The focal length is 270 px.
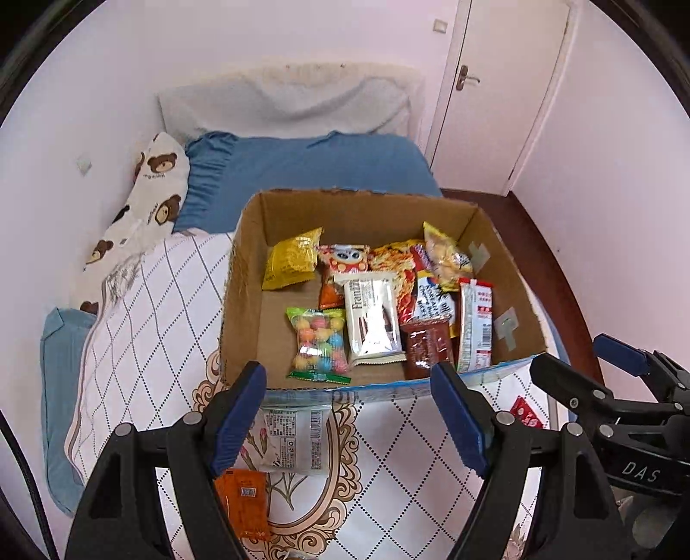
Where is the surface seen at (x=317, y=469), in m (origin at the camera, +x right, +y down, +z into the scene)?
(-0.035, 0.205, 0.258)

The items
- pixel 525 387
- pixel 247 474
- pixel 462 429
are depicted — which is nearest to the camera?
pixel 462 429

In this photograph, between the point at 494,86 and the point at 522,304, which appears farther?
the point at 494,86

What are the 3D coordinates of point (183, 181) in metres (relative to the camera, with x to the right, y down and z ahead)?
(-0.766, -0.516, 0.987)

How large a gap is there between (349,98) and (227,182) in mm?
769

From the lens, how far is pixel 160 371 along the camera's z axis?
28.8 cm

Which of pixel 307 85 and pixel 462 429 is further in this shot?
pixel 307 85

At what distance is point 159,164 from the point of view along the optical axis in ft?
2.976

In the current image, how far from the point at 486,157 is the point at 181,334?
80.51 inches

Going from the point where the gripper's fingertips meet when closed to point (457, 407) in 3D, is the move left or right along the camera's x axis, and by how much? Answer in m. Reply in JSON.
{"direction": "right", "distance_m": 0.040}

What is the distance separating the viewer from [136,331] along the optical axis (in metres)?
0.314

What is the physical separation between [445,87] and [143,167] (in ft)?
5.493

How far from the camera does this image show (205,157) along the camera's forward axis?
3.676 ft

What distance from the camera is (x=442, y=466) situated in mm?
255

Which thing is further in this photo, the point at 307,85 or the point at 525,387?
the point at 307,85

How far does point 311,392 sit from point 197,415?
0.136m

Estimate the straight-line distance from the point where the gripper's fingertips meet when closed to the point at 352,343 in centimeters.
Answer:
17.1

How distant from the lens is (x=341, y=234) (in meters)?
0.376

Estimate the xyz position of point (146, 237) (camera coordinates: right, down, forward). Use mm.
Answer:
(-802, -220, 818)

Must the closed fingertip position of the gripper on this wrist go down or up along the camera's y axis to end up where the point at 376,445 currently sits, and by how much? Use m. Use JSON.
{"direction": "down", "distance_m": 0.143}

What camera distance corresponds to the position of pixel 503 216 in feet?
5.634

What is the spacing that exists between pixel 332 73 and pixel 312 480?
153.9 cm

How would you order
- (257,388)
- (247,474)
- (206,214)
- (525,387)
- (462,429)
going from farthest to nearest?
1. (206,214)
2. (525,387)
3. (247,474)
4. (257,388)
5. (462,429)

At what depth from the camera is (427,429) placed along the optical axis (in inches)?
10.98

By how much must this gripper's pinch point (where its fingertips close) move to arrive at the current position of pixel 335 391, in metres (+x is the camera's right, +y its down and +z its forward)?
(-0.009, 0.042, 0.066)

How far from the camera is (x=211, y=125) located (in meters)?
1.130

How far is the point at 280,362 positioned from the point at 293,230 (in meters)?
0.180
